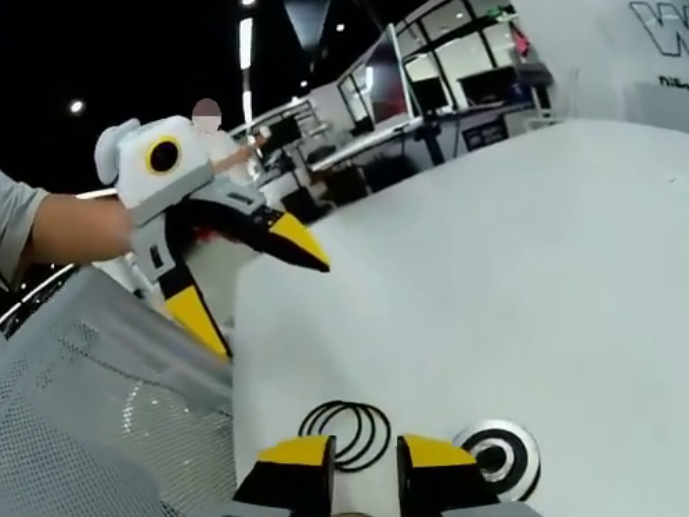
Point (x=136, y=152) sits 14.7 cm from the camera.
Point (x=603, y=295) is at a depth of 13.4 cm.
Measured from the camera, point (x=483, y=132) sits behind point (x=525, y=264) by 134.1 cm.
